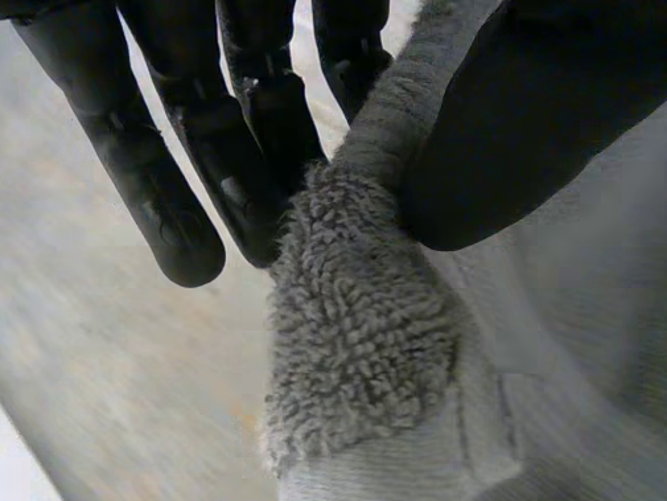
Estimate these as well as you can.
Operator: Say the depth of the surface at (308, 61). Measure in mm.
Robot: 735
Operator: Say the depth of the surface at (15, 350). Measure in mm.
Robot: 702
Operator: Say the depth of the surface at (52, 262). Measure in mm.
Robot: 745
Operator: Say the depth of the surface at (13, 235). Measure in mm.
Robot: 789
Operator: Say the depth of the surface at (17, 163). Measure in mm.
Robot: 848
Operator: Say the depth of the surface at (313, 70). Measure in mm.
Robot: 729
